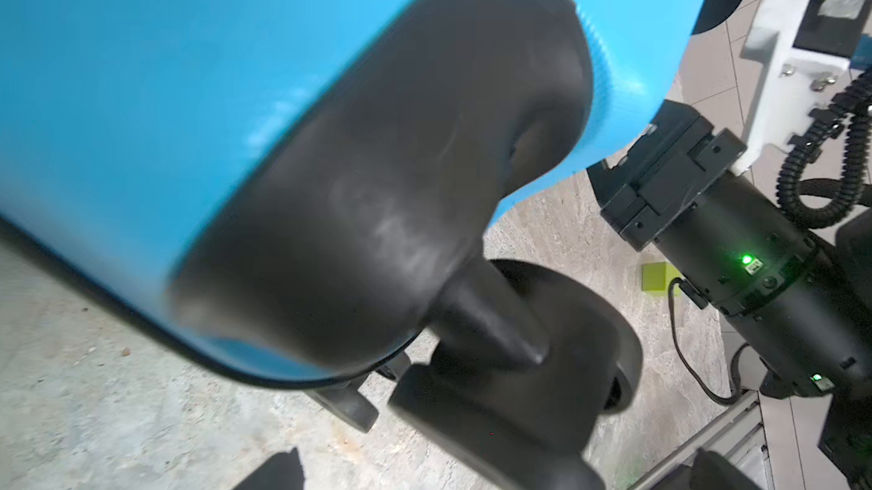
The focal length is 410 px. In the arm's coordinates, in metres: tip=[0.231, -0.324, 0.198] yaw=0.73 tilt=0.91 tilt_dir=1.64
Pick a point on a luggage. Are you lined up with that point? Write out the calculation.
Luggage: at (244, 4)
Where the gripper would land, going straight down: (286, 388)
Error right in the image ~ -0.060 m
Error up in the image ~ 0.070 m
Image right, in the arm's axes = (cos(yaw), sin(yaw)) = (cos(0.73), sin(0.73)) = (0.745, 0.667)
Image up, in the arm's axes = (-sin(yaw), cos(yaw)) = (-0.667, 0.745)
Move = error right * image right + error up * image up = -0.060 * (0.745, 0.667) + 0.070 * (-0.667, 0.745) = (-0.091, 0.012) m
New position = tip + move = (0.231, -0.324) + (-0.091, 0.012) = (0.140, -0.312) m
Length of the move = sqrt((-0.091)**2 + 0.012**2) = 0.092 m
Lined up (within 0.02 m)? 0.092 >= 0.02, so no
